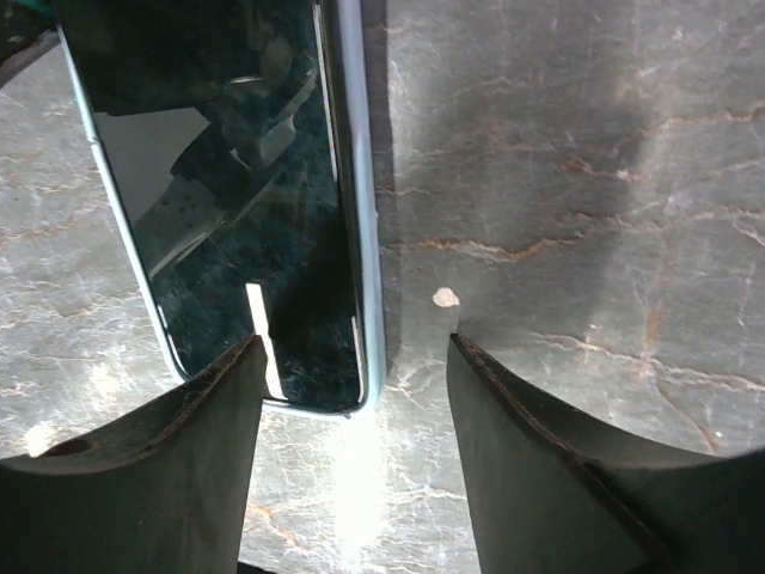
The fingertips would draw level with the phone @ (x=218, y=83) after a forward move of 34 mm.
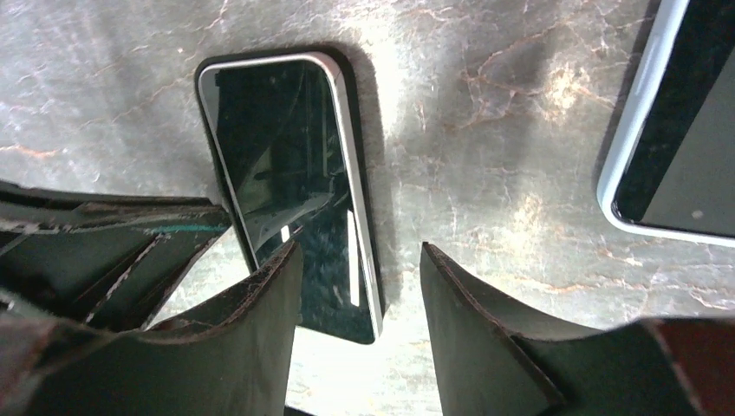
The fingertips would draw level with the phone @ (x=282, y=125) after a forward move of 49 mm.
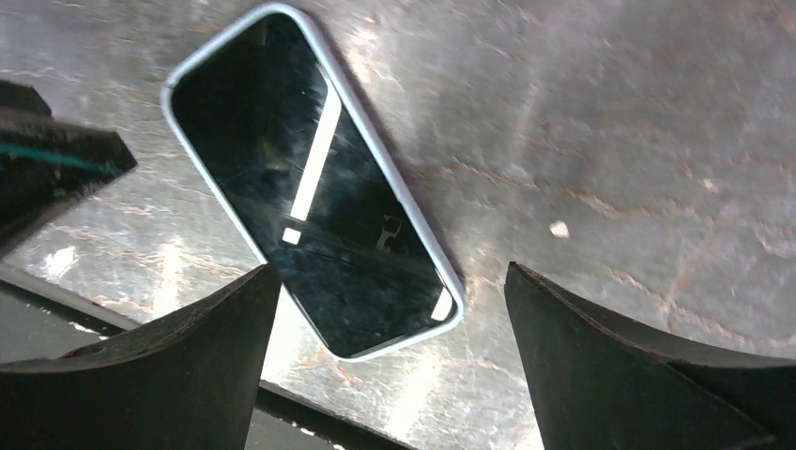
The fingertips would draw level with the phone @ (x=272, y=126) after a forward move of 56 mm.
